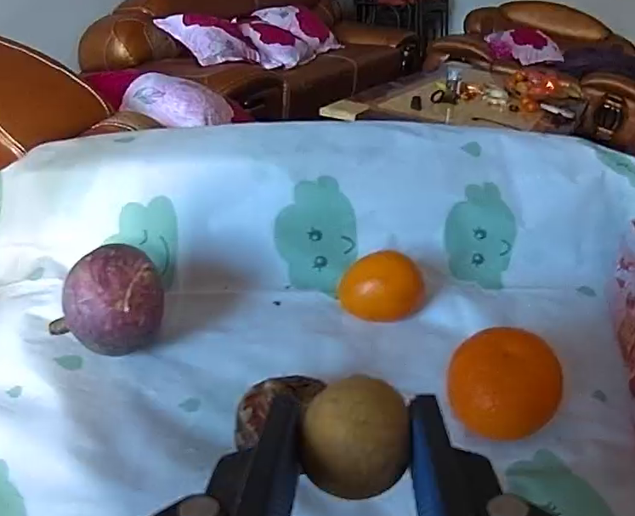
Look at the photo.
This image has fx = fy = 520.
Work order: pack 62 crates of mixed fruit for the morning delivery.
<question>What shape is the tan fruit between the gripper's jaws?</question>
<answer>Roughly round</answer>
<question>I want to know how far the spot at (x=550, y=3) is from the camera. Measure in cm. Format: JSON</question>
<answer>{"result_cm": 339.7}</answer>
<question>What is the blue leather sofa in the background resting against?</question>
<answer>The sofa is brown, not blue.</answer>
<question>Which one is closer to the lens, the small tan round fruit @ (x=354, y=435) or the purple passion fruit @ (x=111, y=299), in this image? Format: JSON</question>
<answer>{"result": "small tan round fruit"}</answer>
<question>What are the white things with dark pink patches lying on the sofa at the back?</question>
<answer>They are cushions.</answer>
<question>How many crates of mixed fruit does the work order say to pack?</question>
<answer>The work order says to pack 62 crates.</answer>
